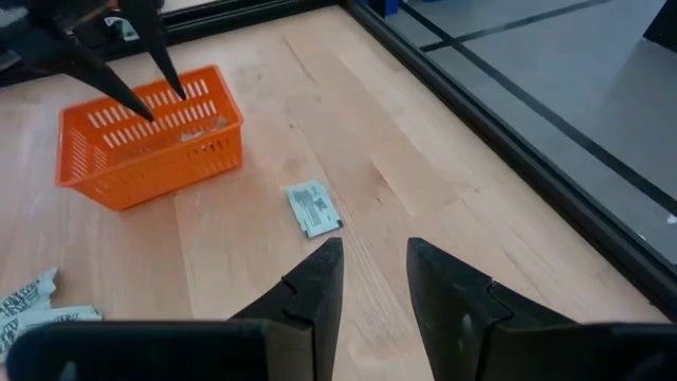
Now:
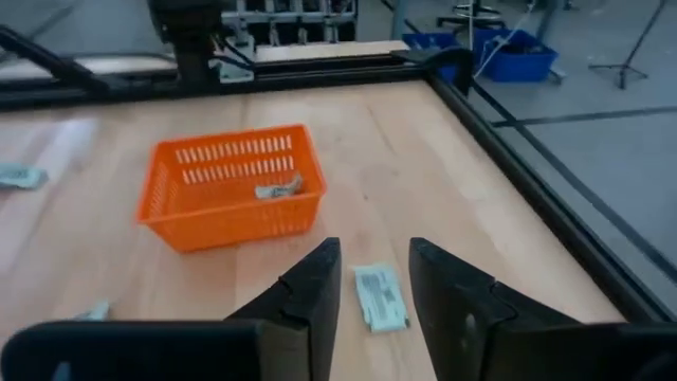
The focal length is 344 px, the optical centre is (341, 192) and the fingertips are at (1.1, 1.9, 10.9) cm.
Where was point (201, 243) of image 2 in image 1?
[135, 198]
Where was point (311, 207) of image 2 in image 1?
[236, 140]
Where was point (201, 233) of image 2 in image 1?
[132, 186]
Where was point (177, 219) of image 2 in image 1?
[101, 176]
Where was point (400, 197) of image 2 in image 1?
[324, 120]
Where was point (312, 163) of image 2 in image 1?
[228, 100]
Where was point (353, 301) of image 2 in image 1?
[290, 216]
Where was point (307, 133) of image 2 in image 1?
[219, 74]
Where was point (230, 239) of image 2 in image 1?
[164, 189]
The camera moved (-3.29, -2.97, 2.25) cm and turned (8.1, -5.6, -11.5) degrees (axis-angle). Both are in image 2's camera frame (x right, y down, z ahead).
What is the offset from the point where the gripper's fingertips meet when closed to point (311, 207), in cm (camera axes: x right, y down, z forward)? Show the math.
In image 1: (236, 140)
Lens distortion: small
Corrected for the turn = (236, 140) rotated by (-8.1, 5.6, 11.5) degrees = (280, 174)
Shift in y = 174 - 207 = -33 px
Pixels from centre = 174 - 192 = -18 px
Depth = (focal length * move down - pixels from centre * move ahead) / shift = (344 * (-2.97) - (-18) * 2.25) / (-33) = (-1021.68 - (-40.5)) / (-33) = -981.18 / (-33) = 29.7 cm
Right of the camera = (x - centre x) * depth / focal length = (311 - 341) * 29.7 / 344 = -2.6 cm
Down from the camera = (y - centre y) * depth / focal length = (207 - 192) * 29.7 / 344 = 1.3 cm
From the fingertips = (right, down, depth) - fingertips = (-2.6, 1.3, 29.7) - (1.1, 1.9, 10.9) = (-3.7, -0.6, 18.8) cm
Is that point where the fingertips would close? no
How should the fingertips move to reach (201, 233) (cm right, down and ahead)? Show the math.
In image 1: (132, 186)
Lens distortion: small
Corrected for the turn = (132, 186) rotated by (-8.1, 5.6, 11.5) degrees = (176, 197)
Shift in y = 197 - 233 = -36 px
Pixels from centre = 197 - 192 = 5 px
Depth = (focal length * move down - pixels from centre * move ahead) / shift = (344 * (-2.97) - 5 * 2.25) / (-36) = (-1021.68 - 11.25) / (-36) = -1032.93 / (-36) = 28.7 cm
Right of the camera = (x - centre x) * depth / focal length = (201 - 341) * 28.7 / 344 = -11.7 cm
Down from the camera = (y - centre y) * depth / focal length = (233 - 192) * 28.7 / 344 = 3.4 cm
From the fingertips = (right, down, depth) - fingertips = (-11.7, 3.4, 28.7) - (1.1, 1.9, 10.9) = (-12.8, 1.5, 17.8) cm
Is that point where the fingertips would close? no
